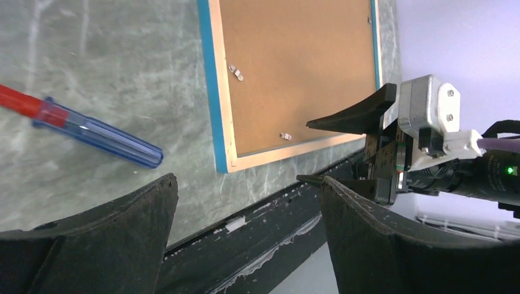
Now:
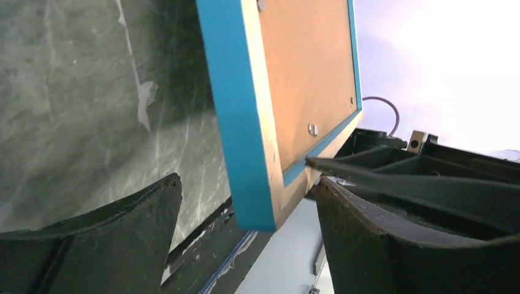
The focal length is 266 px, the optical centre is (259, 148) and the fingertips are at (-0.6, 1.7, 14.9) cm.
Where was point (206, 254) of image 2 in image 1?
[271, 222]
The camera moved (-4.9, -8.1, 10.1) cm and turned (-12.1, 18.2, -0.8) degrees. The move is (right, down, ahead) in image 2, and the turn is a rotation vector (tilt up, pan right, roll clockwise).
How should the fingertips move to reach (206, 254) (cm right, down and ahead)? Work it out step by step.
Match in image 1: (271, 222)
Lens distortion: small
Without the rotation = (271, 222) rotated by (12.1, -18.2, 0.8) degrees = (185, 165)
Parallax in y = 165 − 254 = -89 px
Pixels from centre = 165 − 148 = 17 px
Depth = (focal length × move down − pixels from centre × move ahead) / parallax = (266 × (-8.1) − 17 × 10.1) / (-89) = (-2154.6 − 171.7) / (-89) = -2326.3 / (-89) = 26.1 cm
Right of the camera = (x − centre x) × depth / focal length = (206 − 259) × 26.1 / 266 = -5.2 cm
Down from the camera = (y − centre y) × depth / focal length = (254 − 148) × 26.1 / 266 = 10.4 cm
Offset = (right, down, depth) − fingertips = (-5.2, 10.4, 26.1) − (-0.6, 1.7, 14.9) = (-4.6, 8.7, 11.2) cm
Between the fingers? no
